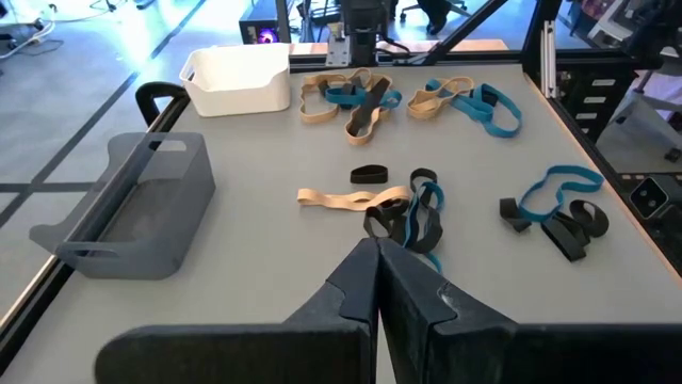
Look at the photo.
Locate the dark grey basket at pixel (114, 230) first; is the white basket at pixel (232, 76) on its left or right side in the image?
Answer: Right.
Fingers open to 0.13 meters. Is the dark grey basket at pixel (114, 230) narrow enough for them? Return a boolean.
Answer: False
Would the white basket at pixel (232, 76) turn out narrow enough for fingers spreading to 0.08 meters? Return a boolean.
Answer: False
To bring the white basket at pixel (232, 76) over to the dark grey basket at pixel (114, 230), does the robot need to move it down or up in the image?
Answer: Down.
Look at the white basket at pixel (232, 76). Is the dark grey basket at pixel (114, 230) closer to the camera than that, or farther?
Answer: Closer.
